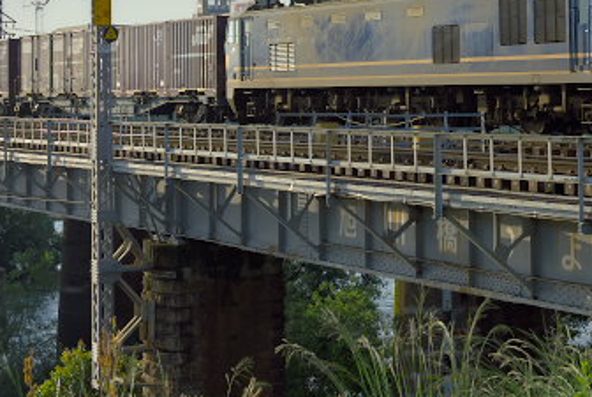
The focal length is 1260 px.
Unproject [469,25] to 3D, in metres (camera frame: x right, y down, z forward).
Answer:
(3.64, -3.63, 26.59)

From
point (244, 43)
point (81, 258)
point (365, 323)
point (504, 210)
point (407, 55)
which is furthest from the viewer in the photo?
point (81, 258)

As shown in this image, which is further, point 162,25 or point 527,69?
point 162,25

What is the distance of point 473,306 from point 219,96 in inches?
386

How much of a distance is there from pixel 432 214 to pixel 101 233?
23.1 ft

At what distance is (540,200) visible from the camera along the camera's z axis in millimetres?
17374

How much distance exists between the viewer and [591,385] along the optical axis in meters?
8.69

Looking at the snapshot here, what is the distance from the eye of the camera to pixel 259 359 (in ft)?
93.6

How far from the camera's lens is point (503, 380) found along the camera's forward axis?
340 inches

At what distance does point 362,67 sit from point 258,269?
5292 mm

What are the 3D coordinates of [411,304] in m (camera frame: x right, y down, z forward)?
(3.43, 3.15, 38.28)

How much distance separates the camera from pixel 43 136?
33102 millimetres

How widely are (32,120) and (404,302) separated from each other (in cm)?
1323

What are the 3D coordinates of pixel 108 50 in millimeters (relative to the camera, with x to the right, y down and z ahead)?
(-3565, -2811, 23619)

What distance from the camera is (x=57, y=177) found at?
31.9 m

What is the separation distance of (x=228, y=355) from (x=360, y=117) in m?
6.59

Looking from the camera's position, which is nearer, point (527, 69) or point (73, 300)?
point (527, 69)

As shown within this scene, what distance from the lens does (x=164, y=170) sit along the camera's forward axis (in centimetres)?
2549

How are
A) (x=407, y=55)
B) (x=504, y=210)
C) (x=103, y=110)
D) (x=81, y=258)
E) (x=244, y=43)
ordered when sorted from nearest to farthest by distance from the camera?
(x=504, y=210), (x=103, y=110), (x=407, y=55), (x=244, y=43), (x=81, y=258)

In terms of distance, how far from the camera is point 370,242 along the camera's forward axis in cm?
2142

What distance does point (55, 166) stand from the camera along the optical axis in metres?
31.4

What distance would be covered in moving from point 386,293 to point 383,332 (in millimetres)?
25126

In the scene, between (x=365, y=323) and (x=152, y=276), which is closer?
(x=152, y=276)
